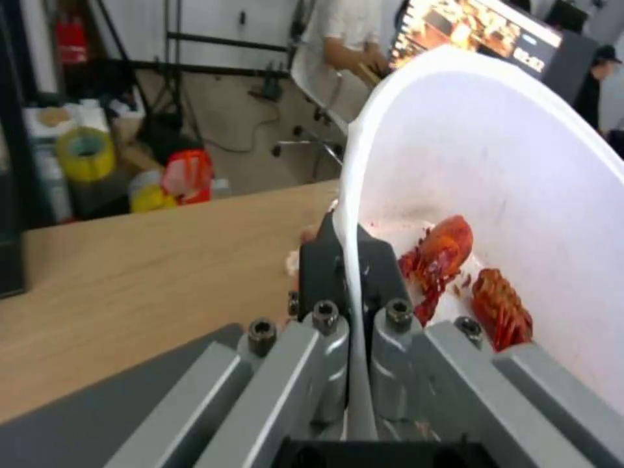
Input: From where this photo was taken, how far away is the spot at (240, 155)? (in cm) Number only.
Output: 231.8
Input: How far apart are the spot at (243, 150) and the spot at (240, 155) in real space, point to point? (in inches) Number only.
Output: 2.4
